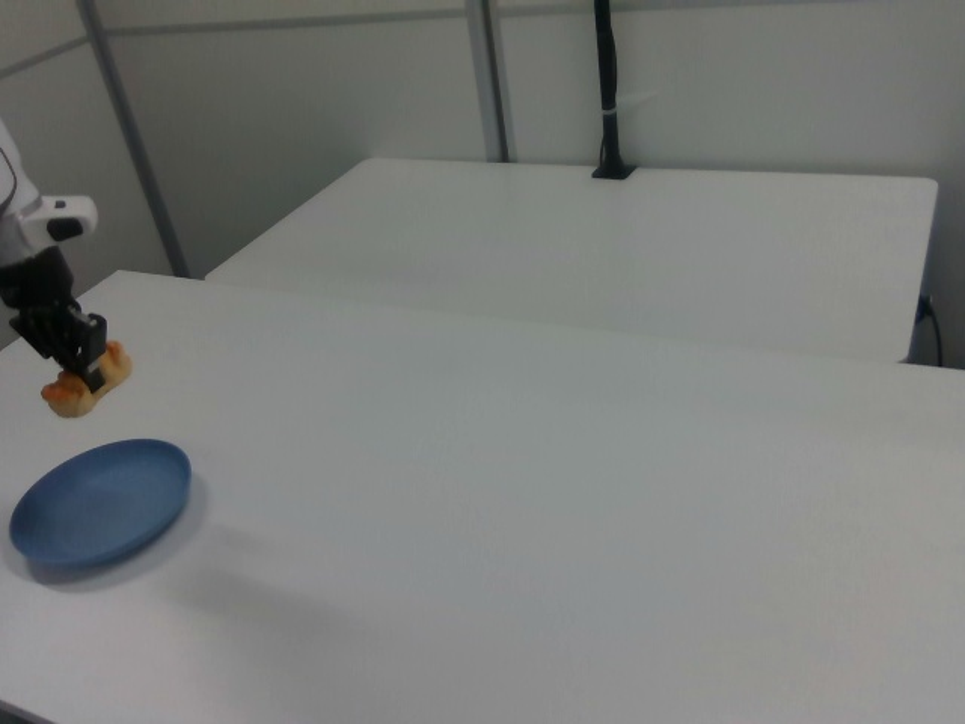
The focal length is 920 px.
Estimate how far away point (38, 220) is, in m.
0.927
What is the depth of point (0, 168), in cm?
85.7
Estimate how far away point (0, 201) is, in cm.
84.6
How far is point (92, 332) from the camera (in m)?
0.985
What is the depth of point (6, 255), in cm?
92.4
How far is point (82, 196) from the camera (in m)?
0.982
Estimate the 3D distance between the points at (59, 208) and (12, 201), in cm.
4.6
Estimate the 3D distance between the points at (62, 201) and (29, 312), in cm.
13.6
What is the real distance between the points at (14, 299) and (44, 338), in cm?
6.9
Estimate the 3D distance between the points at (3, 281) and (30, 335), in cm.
10.5
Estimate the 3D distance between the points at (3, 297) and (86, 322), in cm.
8.5
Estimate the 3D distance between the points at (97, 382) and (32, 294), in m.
0.133
